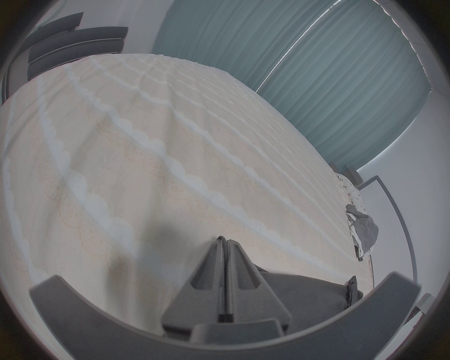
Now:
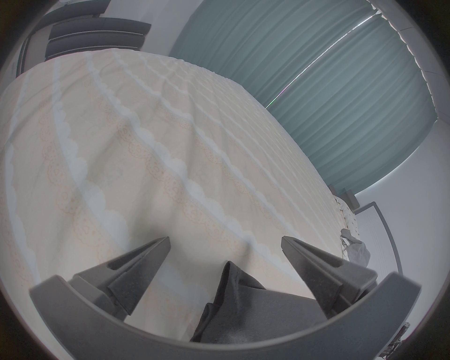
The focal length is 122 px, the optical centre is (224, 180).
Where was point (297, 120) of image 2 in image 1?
[289, 100]
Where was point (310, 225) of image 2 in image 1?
[311, 200]
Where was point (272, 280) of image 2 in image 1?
[271, 258]
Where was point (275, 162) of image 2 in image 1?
[267, 140]
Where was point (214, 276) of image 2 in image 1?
[200, 254]
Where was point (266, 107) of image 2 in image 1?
[255, 91]
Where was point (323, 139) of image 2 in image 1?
[318, 116]
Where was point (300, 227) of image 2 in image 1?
[299, 202]
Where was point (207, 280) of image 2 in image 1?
[191, 259]
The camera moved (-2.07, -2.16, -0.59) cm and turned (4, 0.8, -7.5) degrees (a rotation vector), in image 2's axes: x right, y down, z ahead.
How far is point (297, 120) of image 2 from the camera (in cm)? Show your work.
Match in image 1: (289, 100)
Lens distortion: too large to triangulate
Depth ~ 109.8 cm
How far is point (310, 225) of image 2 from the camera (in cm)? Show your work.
Match in image 1: (311, 200)
Lens distortion: too large to triangulate
Depth ~ 26.8 cm
